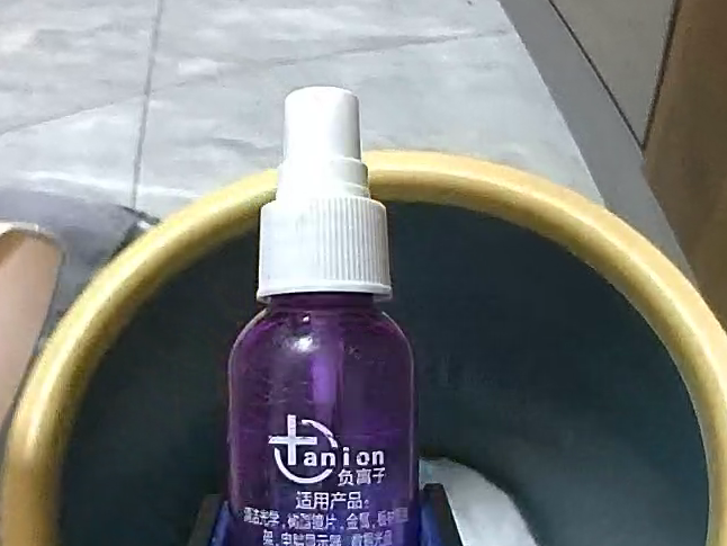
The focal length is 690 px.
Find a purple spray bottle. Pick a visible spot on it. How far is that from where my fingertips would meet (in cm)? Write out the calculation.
Where the fingertips would meet: at (333, 533), depth ≈ 12.9 cm
Purple spray bottle: at (323, 368), depth ≈ 10.3 cm
Forward = object depth − fingertip depth = 10.3 − 12.9 = -2.6 cm
Right of the fingertips ≈ -0.2 cm
Down from the fingertips ≈ -3.3 cm
Total distance = √(forward² + right² + down²) = √((-2.6)² + (-0.2)² + (-3.3)²) = 4.2 cm
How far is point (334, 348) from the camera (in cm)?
10.4
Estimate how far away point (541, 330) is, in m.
0.30
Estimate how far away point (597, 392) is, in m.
0.29
